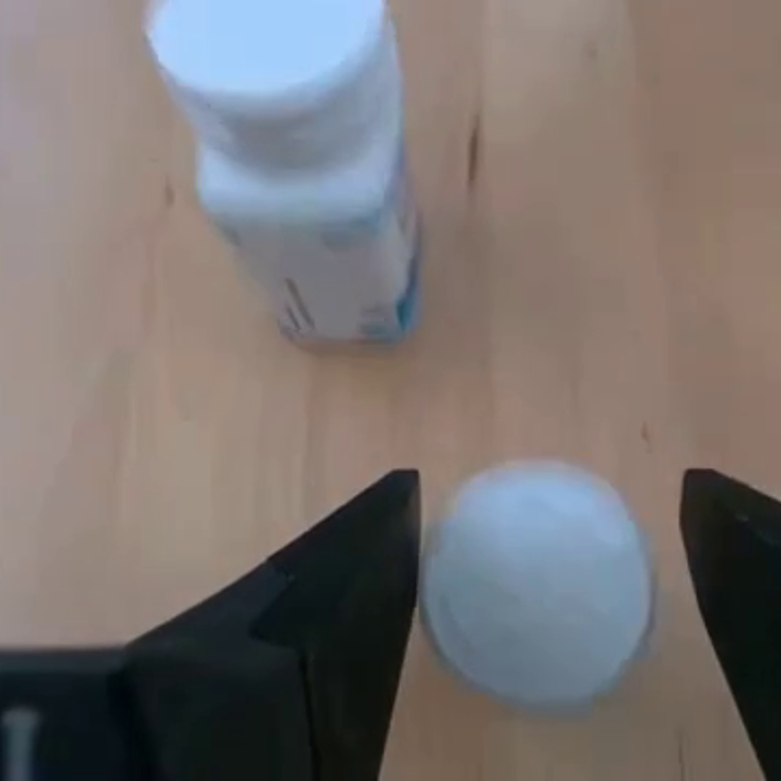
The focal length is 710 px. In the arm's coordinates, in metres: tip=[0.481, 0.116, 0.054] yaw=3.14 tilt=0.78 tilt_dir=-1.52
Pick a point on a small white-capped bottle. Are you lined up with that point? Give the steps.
Small white-capped bottle: pixel (534, 584)
Going straight down, the gripper lands at: (552, 511)
Offset right in the image: about -0.003 m
Offset up in the image: about -0.012 m
Image right, in the arm's axes = (cos(yaw), sin(yaw)) = (cos(3.14), sin(3.14)) = (-1.000, 0.002)
Image up, in the arm's axes = (-sin(yaw), cos(yaw)) = (-0.002, -1.000)
Move = offset right * image right + offset up * image up = -0.003 * (-1.000, 0.002) + (-0.012) * (-0.002, -1.000) = (0.003, 0.012) m
Goal = tip + move = (0.481, 0.116) + (0.003, 0.012) = (0.484, 0.128) m
Length of the move = sqrt(0.003^2 + 0.012^2) = 0.012 m
Lined up (within 0.02 m)? 0.012 < 0.02, so yes
